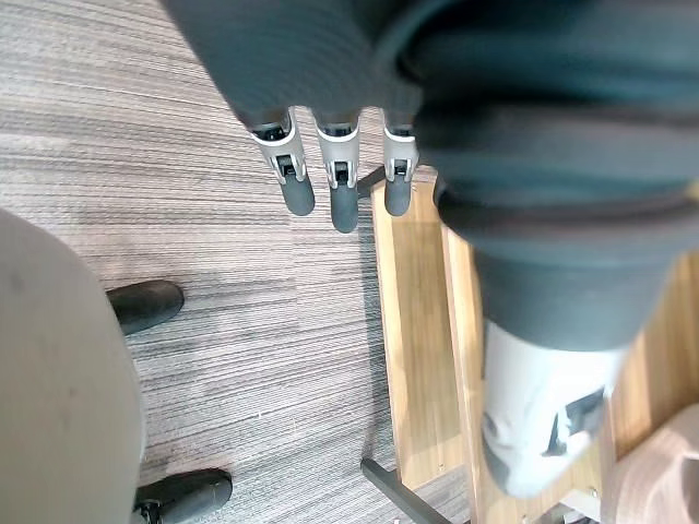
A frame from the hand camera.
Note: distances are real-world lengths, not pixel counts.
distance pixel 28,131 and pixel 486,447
23.5 inches
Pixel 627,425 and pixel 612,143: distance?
13.2 inches
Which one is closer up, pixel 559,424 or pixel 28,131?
pixel 559,424
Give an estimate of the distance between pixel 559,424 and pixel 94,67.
24.9 inches
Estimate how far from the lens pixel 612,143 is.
1.7 inches
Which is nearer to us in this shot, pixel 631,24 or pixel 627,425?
pixel 631,24
